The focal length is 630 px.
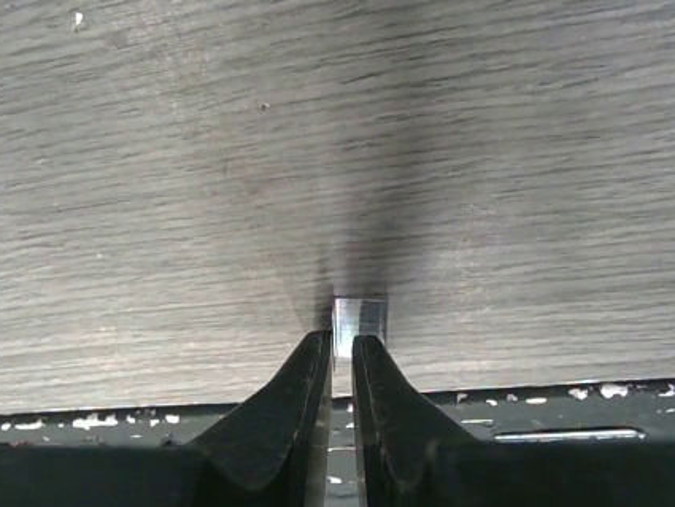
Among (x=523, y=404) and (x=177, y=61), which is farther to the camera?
(x=523, y=404)

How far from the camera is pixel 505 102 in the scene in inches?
4.27

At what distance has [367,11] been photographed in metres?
0.101

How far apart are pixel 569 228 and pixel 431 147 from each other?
3.4 cm

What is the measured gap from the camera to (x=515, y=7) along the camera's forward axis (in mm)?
98

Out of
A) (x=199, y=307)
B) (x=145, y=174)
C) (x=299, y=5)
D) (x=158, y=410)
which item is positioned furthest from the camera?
(x=158, y=410)

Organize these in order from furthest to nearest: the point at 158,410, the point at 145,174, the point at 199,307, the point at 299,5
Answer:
the point at 158,410 → the point at 199,307 → the point at 145,174 → the point at 299,5

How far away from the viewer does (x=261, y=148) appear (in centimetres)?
12.0

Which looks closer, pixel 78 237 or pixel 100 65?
pixel 100 65

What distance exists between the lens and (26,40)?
0.111 meters

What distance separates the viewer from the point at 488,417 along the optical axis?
0.166m

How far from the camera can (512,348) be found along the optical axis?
149mm

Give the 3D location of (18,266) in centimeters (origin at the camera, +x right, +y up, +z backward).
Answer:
(-7.6, -0.3, -14.9)

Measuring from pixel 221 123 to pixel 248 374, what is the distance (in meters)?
0.074

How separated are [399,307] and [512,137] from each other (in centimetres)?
4.9

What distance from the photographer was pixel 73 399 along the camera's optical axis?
18.3 centimetres

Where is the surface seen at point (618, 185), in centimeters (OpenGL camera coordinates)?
(5.3, 1.3, -11.6)

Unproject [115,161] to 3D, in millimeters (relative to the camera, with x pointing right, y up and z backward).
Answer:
(-44, 18, -126)

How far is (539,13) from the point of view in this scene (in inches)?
3.87

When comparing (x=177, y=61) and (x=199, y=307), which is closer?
(x=177, y=61)

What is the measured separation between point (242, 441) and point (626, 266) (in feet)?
0.292

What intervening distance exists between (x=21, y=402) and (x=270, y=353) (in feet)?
0.280

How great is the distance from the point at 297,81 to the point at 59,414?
0.137 m
